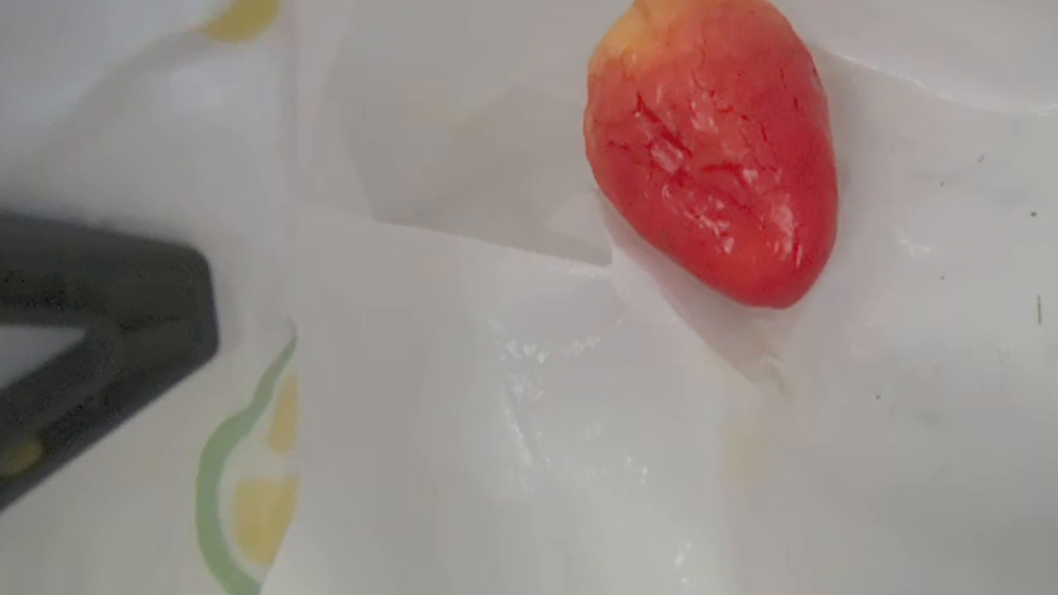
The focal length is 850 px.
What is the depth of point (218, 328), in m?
0.119
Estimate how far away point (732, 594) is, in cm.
19.4
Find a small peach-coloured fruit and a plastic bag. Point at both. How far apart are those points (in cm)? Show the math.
Small peach-coloured fruit: pixel (709, 119), depth: about 19.6 cm
Plastic bag: pixel (684, 512), depth: about 20.4 cm
Offset across the image: about 8.6 cm
Depth offset = 20.4 - 19.6 = 0.8 cm
Straight-line distance = sqrt(offset across the image^2 + depth offset^2) = sqrt(8.6^2 + 0.8^2) = 8.6 cm
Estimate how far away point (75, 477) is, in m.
0.118
